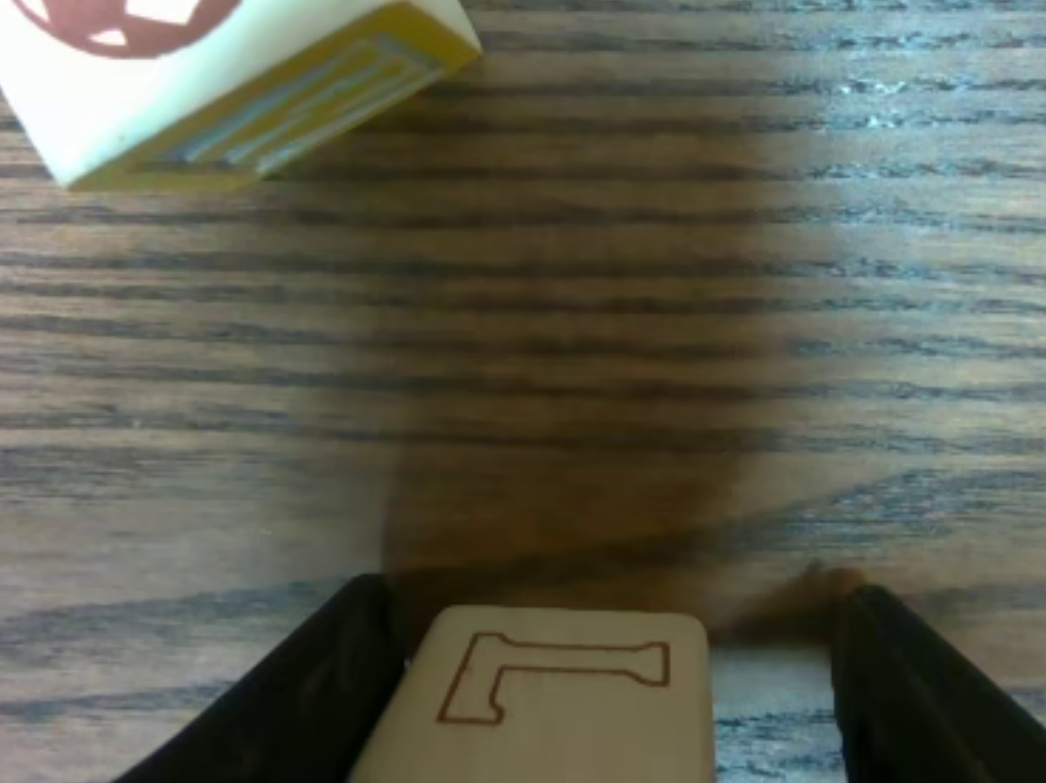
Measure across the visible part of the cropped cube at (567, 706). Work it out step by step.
Physical size: about 2.8 cm
Endpoints: (388, 706), (710, 706)
Apparent size = 710 - 388 = 322 px
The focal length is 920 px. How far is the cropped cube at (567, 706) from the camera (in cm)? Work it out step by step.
Distance = focal length * physical size / apparent size = 920 * 2.8 / 322 = 8.0 cm
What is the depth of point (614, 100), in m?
0.093
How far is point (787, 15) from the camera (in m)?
0.092
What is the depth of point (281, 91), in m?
0.070
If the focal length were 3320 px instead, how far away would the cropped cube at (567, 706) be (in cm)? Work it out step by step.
Distance = focal length * physical size / apparent size = 3320 * 2.8 / 322 = 28.9 cm
